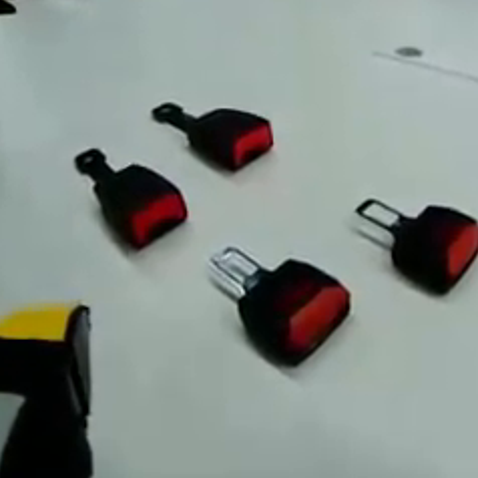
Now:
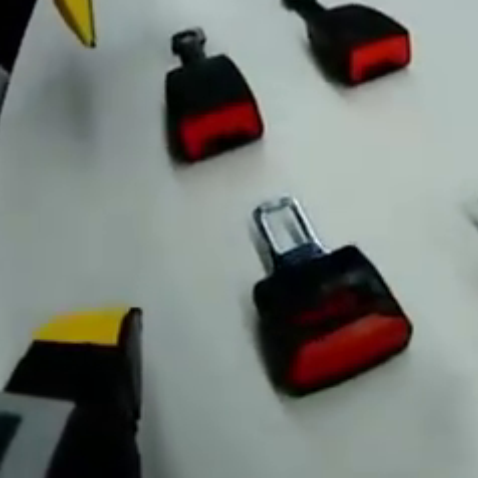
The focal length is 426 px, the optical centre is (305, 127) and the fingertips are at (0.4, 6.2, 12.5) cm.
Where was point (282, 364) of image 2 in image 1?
[276, 345]
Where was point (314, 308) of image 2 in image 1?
[286, 298]
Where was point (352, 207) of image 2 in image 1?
[272, 245]
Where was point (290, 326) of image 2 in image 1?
[275, 316]
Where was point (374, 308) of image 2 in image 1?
[323, 285]
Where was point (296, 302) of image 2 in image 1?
[273, 299]
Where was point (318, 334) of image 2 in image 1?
[295, 312]
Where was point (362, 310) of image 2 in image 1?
[316, 289]
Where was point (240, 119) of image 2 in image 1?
[170, 206]
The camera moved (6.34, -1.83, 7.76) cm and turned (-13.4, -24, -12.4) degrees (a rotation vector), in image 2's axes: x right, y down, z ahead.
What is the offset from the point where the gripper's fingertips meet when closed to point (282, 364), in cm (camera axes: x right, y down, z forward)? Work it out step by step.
Match in image 1: (276, 345)
Lens distortion: large, but it mostly cancels out here
Without the rotation = (276, 345) rotated by (13.4, 24, 12.4) degrees = (420, 245)
Shift in x = 420 − 282 = 138 px
Pixels from centre = 420 − 305 = 115 px
Depth = (focal length × move right − pixels from centre × move ahead) / shift = (426 × 6.34 − 115 × 7.76) / 138 = (2700.84 − 892.4) / 138 = 1808.44 / 138 = 13.1 cm
Right of the camera ≈ -0.8 cm
Down from the camera ≈ 8.2 cm
From the fingertips = (right, down, depth) − fingertips = (-0.8, 8.2, 13.1) − (0.4, 6.2, 12.5) = (-1.2, 2.0, 0.6) cm
If I closed now, would that point be between the fingertips? no
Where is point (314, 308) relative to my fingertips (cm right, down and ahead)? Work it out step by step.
Match in image 1: (286, 298)
Lens distortion: large, but it mostly cancels out here
Without the rotation = (286, 298) rotated by (13.4, 24, 12.4) degrees = (440, 208)
Shift in x = 440 − 314 = 126 px
Pixels from centre = 440 − 305 = 135 px
Depth = (focal length × move right − pixels from centre × move ahead) / shift = (426 × 6.34 − 135 × 7.76) / 126 = (2700.84 − 1047.6) / 126 = 1653.24 / 126 = 13.1 cm
Right of the camera ≈ 0.3 cm
Down from the camera ≈ 6.0 cm
From the fingertips = (right, down, depth) − fingertips = (0.3, 6.0, 13.1) − (0.4, 6.2, 12.5) = (-0.1, -0.2, 0.6) cm
If I closed now, would that point be between the fingertips? maybe
